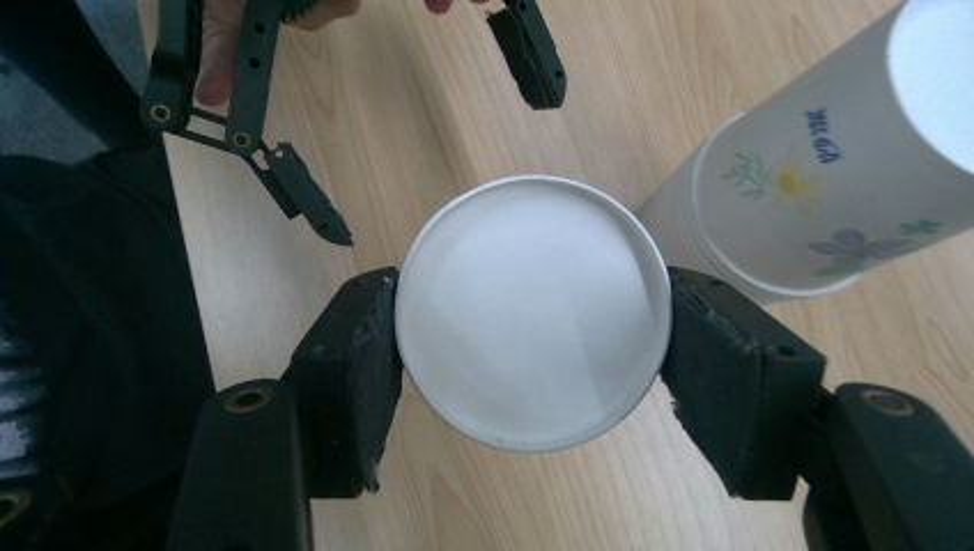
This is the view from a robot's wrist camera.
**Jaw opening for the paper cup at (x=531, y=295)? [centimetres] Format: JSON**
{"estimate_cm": 5.0}

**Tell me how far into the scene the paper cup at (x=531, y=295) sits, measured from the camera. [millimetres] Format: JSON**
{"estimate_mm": 93}

